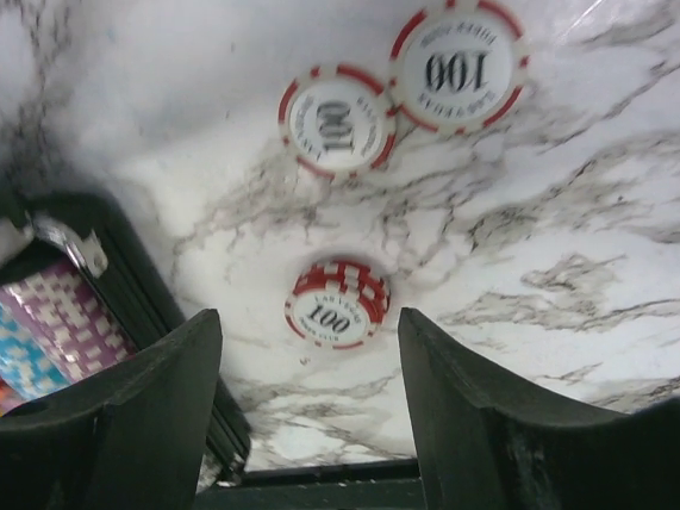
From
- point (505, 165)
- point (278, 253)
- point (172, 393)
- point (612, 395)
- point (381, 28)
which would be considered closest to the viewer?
point (172, 393)

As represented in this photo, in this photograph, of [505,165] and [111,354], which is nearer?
[505,165]

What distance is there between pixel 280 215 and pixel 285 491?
0.922 feet

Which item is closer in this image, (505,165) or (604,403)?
(505,165)

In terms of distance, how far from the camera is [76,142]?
0.603 feet

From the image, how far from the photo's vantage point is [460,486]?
0.08 meters

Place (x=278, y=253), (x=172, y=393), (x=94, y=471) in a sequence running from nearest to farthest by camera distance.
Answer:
(x=94, y=471) → (x=172, y=393) → (x=278, y=253)

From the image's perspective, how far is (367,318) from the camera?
195mm

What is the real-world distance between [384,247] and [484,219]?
0.132 ft

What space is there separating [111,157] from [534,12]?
158 mm

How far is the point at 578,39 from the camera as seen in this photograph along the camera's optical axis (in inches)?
5.11

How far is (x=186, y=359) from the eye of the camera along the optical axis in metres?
0.11

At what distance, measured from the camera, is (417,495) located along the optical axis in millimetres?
335

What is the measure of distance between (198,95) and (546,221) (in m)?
0.13

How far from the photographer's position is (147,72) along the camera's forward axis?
159 mm

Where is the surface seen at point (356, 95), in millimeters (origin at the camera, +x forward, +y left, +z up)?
(149, -5, 51)

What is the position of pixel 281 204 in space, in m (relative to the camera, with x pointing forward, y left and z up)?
(0.185, 0.023, 0.020)

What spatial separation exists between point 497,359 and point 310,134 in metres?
0.14

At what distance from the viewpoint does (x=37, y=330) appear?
0.626 feet

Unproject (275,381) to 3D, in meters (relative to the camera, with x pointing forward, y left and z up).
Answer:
(0.270, 0.037, -0.073)

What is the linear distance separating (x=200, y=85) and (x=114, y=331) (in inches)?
4.67

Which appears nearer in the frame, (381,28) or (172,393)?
(172,393)

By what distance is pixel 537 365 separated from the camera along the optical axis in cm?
21.9
